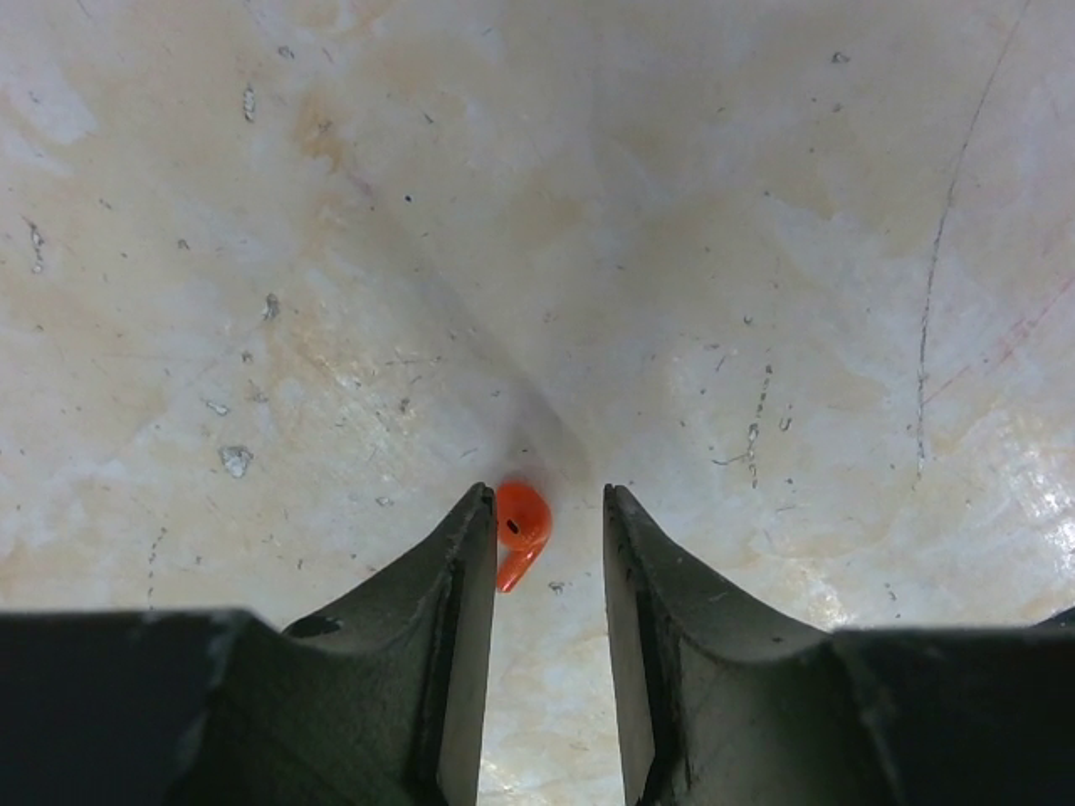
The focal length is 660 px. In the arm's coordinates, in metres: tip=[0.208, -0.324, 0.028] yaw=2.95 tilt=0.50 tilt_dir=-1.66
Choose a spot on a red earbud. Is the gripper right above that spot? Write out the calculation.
Red earbud: pixel (523, 529)
Going straight down, the gripper lands at: (554, 459)
Gap right in the image ≈ -0.008 m
Gap up in the image ≈ -0.017 m
Image right, in the arm's axes = (cos(yaw), sin(yaw)) = (cos(2.95), sin(2.95)) = (-0.982, 0.190)
Image up, in the arm's axes = (-sin(yaw), cos(yaw)) = (-0.190, -0.982)
Move = gap right * image right + gap up * image up = -0.008 * (-0.982, 0.190) + (-0.017) * (-0.190, -0.982) = (0.011, 0.015) m
Goal = tip + move = (0.208, -0.324) + (0.011, 0.015) = (0.219, -0.309) m
Distance to move = sqrt(0.011^2 + 0.015^2) = 0.019 m
Lined up (within 0.02 m)? 0.019 < 0.02, so yes
